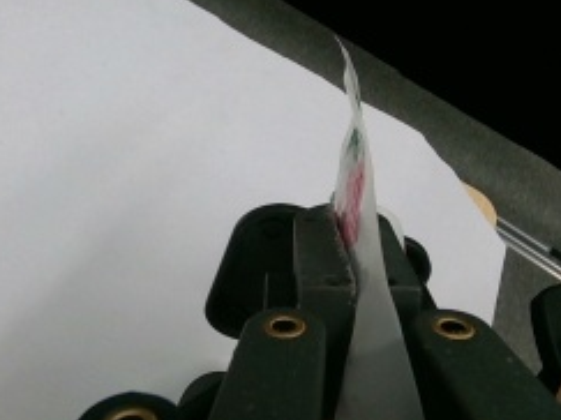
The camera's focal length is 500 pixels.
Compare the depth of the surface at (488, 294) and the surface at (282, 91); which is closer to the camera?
the surface at (488, 294)

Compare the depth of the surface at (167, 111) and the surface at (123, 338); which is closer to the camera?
the surface at (123, 338)

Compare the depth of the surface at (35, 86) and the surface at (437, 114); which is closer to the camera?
the surface at (35, 86)

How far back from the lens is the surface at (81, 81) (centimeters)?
~37.9 centimeters

